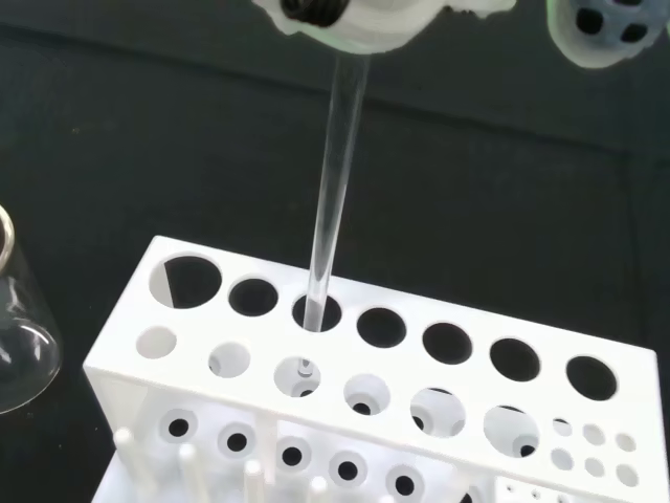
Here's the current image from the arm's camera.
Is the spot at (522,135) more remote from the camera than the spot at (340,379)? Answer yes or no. yes
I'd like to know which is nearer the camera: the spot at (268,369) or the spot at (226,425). spot at (268,369)
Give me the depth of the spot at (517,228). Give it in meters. 0.439
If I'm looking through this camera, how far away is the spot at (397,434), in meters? 0.249
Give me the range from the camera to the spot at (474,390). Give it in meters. 0.262
